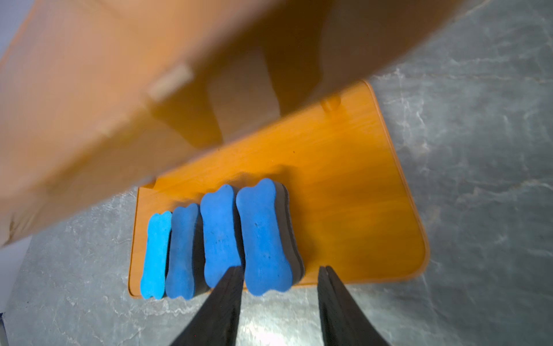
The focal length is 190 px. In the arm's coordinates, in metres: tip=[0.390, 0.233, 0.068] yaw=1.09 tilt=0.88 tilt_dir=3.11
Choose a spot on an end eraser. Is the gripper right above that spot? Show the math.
End eraser: pixel (266, 239)
Going straight down, the gripper lands at: (298, 271)
Offset right in the picture: about -0.018 m
Offset up in the picture: about 0.017 m
Picture right, in the arm's axes = (cos(yaw), sin(yaw)) = (cos(1.09), sin(1.09)) = (0.462, 0.887)
Picture up, in the arm's axes = (-sin(yaw), cos(yaw)) = (-0.887, 0.462)
Move = offset right * picture right + offset up * picture up = -0.018 * (0.462, 0.887) + 0.017 * (-0.887, 0.462) = (-0.023, -0.008) m
New position = tip + move = (0.390, 0.233) + (-0.023, -0.008) = (0.367, 0.225) m
Length of the move = sqrt((-0.023)^2 + (-0.008)^2) = 0.024 m
Lined up (within 0.02 m)? 0.024 >= 0.02, so no
